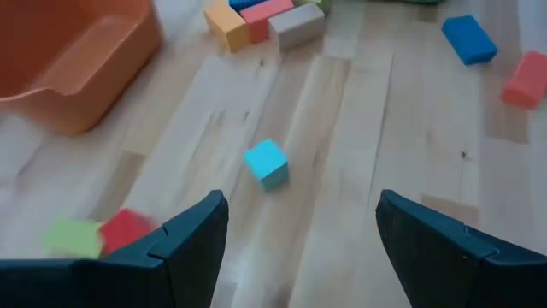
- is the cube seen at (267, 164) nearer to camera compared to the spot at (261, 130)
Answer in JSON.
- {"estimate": true}
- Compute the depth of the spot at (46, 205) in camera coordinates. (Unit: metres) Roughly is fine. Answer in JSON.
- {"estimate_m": 0.27}
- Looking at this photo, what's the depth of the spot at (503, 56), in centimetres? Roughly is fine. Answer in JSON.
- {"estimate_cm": 31}
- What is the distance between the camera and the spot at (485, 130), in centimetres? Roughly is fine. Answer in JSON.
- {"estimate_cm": 27}
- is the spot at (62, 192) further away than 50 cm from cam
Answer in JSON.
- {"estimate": false}
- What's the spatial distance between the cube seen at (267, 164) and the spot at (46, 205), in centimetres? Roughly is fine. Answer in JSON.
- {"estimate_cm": 23}
